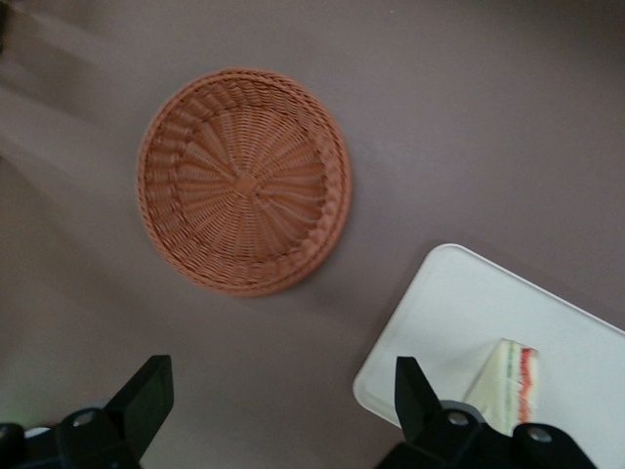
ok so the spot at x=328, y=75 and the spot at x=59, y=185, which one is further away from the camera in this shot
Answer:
Probably the spot at x=59, y=185.
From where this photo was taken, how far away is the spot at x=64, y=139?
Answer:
Approximately 58.3 cm.
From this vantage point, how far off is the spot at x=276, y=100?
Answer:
Maybe 49.7 cm.
